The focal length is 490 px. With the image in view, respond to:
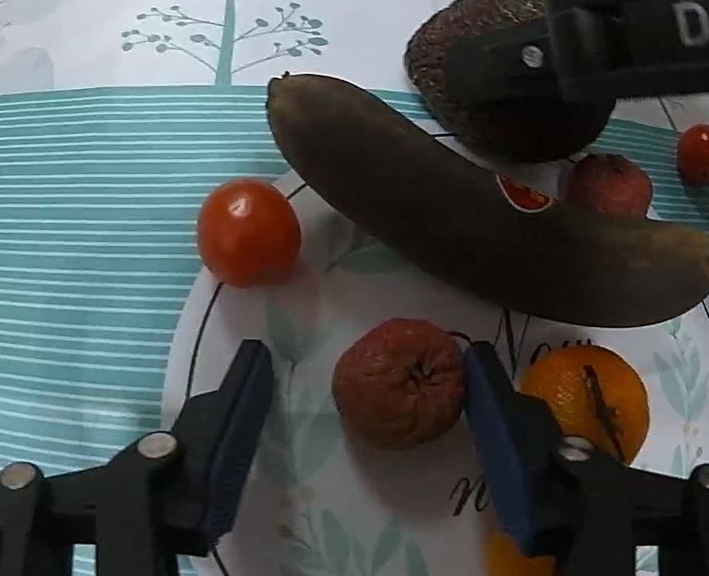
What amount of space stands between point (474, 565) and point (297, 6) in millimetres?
210

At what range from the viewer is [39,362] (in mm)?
117

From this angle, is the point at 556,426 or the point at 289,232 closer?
the point at 556,426

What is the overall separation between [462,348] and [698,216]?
0.434 feet

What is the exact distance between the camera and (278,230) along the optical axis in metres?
0.121

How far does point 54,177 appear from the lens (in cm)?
13.6

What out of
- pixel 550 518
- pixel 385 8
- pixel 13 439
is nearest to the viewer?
pixel 550 518

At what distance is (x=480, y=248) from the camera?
120mm

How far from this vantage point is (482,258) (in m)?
0.121

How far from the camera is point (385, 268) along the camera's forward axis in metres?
0.144

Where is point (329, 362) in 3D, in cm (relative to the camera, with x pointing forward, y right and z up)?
(13.2, -0.7, -2.0)

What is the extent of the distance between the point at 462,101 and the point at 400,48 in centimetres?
6.8

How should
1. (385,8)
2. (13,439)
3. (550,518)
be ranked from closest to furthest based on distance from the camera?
(550,518), (13,439), (385,8)

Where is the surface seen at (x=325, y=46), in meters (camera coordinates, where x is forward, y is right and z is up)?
(0.170, -0.011, 0.092)

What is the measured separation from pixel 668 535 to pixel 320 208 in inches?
4.95

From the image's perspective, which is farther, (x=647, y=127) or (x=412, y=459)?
(x=647, y=127)

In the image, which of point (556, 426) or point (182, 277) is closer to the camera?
point (556, 426)

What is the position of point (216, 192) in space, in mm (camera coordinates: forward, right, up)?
(122, -36, 24)

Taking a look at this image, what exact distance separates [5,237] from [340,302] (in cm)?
10.9

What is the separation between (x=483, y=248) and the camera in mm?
120

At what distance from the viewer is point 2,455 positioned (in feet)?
0.350

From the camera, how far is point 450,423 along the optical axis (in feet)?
0.368

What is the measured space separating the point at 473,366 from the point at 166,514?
7.4 centimetres
